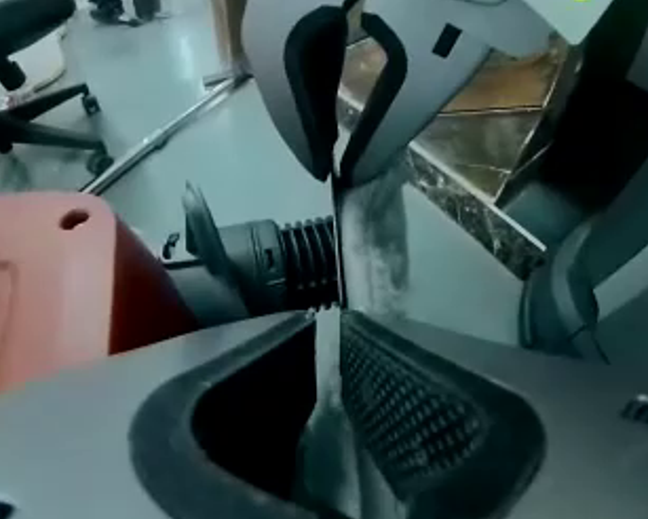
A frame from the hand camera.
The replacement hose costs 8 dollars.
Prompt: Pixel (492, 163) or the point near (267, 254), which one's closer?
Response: The point near (267, 254).

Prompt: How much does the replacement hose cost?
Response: 8 dollars

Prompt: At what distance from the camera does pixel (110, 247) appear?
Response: Approximately 3.8 inches.

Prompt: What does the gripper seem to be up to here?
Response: It seems to be working near a black ribbed hose connector beside a reddish plastic object.

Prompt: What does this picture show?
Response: It shows a close-up robot gripper view of a black ribbed connector next to a reddish plastic object on a pale floor.

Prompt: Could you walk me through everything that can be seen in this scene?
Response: A gripper with dark, textured pads takes up much of the view, above a smooth pale floor. Behind it are a reddish plastic object and a black ribbed connector that looks like part of a hose. Wheeled chair bases, a metal bar and a brown tiled or marble-like surface appear in the background.

